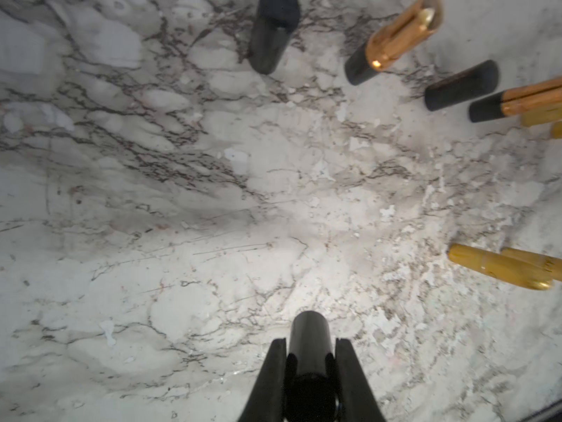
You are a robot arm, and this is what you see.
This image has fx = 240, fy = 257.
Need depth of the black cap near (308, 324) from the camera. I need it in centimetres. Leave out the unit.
9.6
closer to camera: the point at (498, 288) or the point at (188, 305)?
point at (188, 305)
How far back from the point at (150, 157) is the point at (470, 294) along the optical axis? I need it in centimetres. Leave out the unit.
8.3
